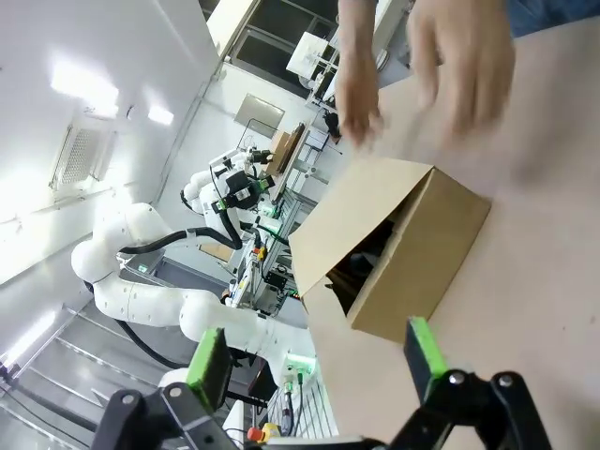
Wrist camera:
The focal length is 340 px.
What's the camera-distance offset of the surface at (210, 50) beyond the surface at (82, 349) (feet)?

The gap is 4.9 ft.

What's the camera-distance offset of the surface at (157, 346) beyond the surface at (154, 312) (feet)?

The gap is 10.6 ft.

What's the camera-distance offset of the surface at (142, 112) beyond the surface at (57, 251) (feet)?

The gap is 2.3 ft.

Checking: how far is the surface at (432, 118) from my camera right now (feet)?

It's about 1.8 ft away.

